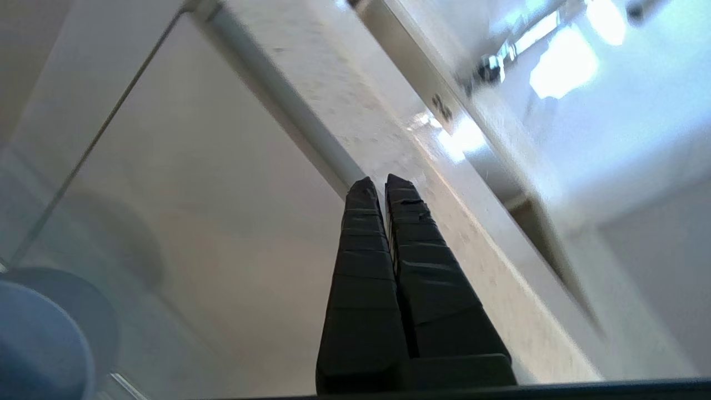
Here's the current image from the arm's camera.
camera depth of the spot at pixel (427, 89) ... 27.3 inches
farther item, the spot at pixel (676, 80) vs the spot at pixel (599, 193) ... The spot at pixel (599, 193)
the spot at pixel (555, 16) z distance from camera ... 25.6 inches
the spot at pixel (647, 83) observed depth ... 26.1 inches
